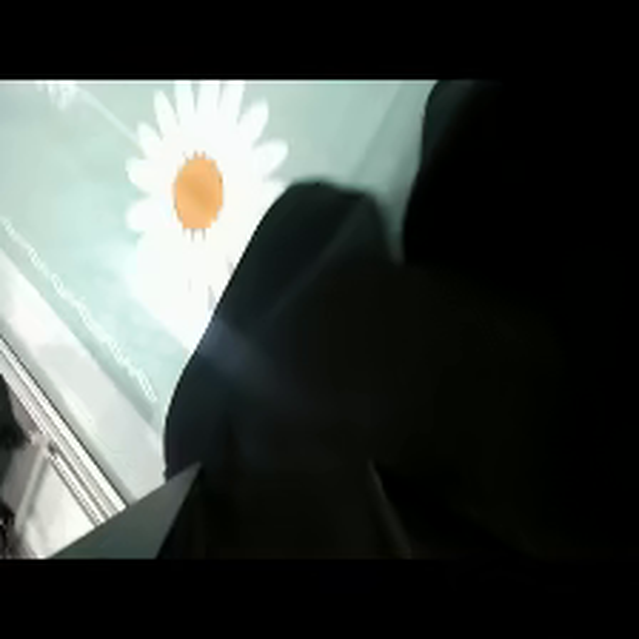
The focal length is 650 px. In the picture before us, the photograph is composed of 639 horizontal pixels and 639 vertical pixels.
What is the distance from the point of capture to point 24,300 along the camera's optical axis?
0.475 m

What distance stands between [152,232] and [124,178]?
0.040 metres

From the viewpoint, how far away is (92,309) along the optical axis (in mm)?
430

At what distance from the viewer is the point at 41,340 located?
47.1 centimetres

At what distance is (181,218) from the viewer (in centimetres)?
35.7

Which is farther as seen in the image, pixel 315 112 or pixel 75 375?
pixel 75 375

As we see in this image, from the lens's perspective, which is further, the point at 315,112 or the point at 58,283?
the point at 58,283

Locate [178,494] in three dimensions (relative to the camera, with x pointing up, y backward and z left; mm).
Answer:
(-36, -167, 25)

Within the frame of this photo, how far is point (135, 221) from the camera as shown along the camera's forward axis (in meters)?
0.387

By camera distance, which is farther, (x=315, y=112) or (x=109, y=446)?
(x=109, y=446)

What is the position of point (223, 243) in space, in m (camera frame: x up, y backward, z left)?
(0.057, -0.337, 0.028)

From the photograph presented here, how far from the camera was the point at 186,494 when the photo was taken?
0.170 meters

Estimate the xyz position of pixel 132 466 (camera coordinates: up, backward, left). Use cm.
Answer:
(-7.2, -41.9, 9.3)

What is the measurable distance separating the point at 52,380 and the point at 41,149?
0.159 metres

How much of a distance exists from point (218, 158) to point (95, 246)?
0.124m

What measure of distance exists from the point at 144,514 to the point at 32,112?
1.185 ft

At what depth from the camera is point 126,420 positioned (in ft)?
1.370

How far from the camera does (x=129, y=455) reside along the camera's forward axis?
0.420 m

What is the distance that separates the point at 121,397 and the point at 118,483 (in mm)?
60

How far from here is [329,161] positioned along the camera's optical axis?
286 millimetres
